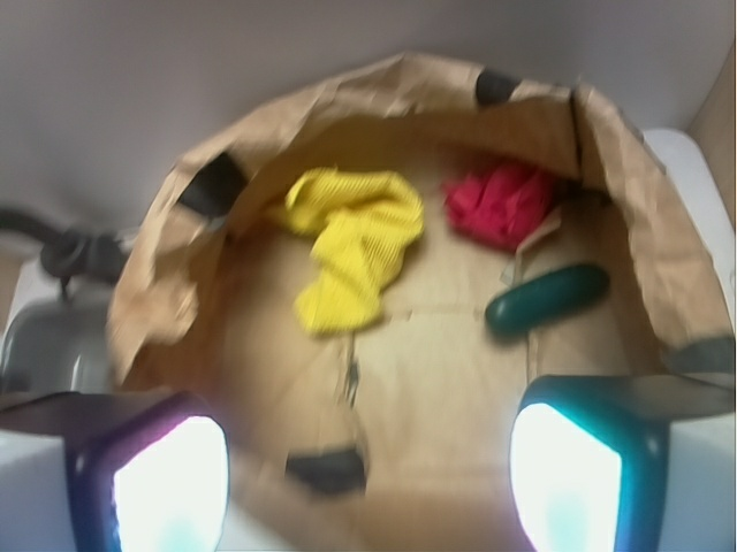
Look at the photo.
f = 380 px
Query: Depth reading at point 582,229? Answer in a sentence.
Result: The depth is 21.4 centimeters.
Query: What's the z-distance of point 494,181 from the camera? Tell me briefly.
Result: Roughly 21.1 centimeters.
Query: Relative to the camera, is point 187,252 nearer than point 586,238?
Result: yes
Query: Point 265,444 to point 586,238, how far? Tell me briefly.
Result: ~21.9 centimeters
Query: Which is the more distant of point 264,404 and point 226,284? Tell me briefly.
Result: Point 226,284, by depth.
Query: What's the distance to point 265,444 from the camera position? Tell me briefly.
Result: Roughly 21.6 centimeters.
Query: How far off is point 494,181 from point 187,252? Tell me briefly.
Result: Approximately 16.8 centimeters.
